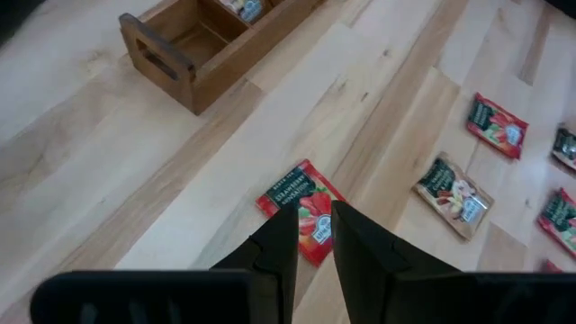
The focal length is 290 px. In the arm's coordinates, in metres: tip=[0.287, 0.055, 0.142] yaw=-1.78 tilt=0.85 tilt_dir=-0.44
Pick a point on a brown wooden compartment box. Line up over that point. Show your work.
Brown wooden compartment box: pixel (194, 46)
Spot straight below the gripper: (257, 267)
Gap right in the picture ≈ -0.077 m
Gap up in the picture ≈ 0.205 m
Picture right, in the arm's axes = (cos(yaw), sin(yaw)) = (cos(-1.78), sin(-1.78)) = (-0.208, -0.978)
Picture up, in the arm's axes = (-sin(yaw), cos(yaw)) = (0.978, -0.208)
Move = gap right × picture right + gap up × picture up = -0.077 × (-0.208, -0.978) + 0.205 × (0.978, -0.208) = (0.217, 0.033) m
New position = tip + move = (0.287, 0.055) + (0.217, 0.033) = (0.504, 0.088) m
Distance to move = √(0.217² + 0.033²) = 0.219 m
Lined up before the move (within 0.02 m)? 0.219 ≥ 0.02, so no
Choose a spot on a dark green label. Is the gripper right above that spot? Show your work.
Dark green label: pixel (438, 179)
Spot straight below the gripper: (257, 267)
Gap right in the picture ≈ 0.181 m
Gap up in the picture ≈ 0.091 m
Picture right, in the arm's axes = (cos(yaw), sin(yaw)) = (cos(-1.78), sin(-1.78)) = (-0.208, -0.978)
Picture up, in the arm's axes = (-sin(yaw), cos(yaw)) = (0.978, -0.208)
Move = gap right × picture right + gap up × picture up = 0.181 × (-0.208, -0.978) + 0.091 × (0.978, -0.208) = (0.051, -0.196) m
New position = tip + move = (0.287, 0.055) + (0.051, -0.196) = (0.338, -0.141) m
Distance to move = √(0.051² + (-0.196)²) = 0.203 m
Lined up (within 0.02 m)? 0.203 ≥ 0.02, so no
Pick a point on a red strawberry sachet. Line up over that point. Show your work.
Red strawberry sachet: pixel (497, 126)
Spot straight below the gripper: (257, 267)
Gap right in the picture ≈ 0.277 m
Gap up in the picture ≈ 0.166 m
Picture right, in the arm's axes = (cos(yaw), sin(yaw)) = (cos(-1.78), sin(-1.78)) = (-0.208, -0.978)
Picture up, in the arm's axes = (-sin(yaw), cos(yaw)) = (0.978, -0.208)
Move = gap right × picture right + gap up × picture up = 0.277 × (-0.208, -0.978) + 0.166 × (0.978, -0.208) = (0.105, -0.305) m
New position = tip + move = (0.287, 0.055) + (0.105, -0.305) = (0.392, -0.250) m
Distance to move = √(0.105² + (-0.305)²) = 0.323 m
Lined up before the move (within 0.02 m)? 0.323 ≥ 0.02, so no
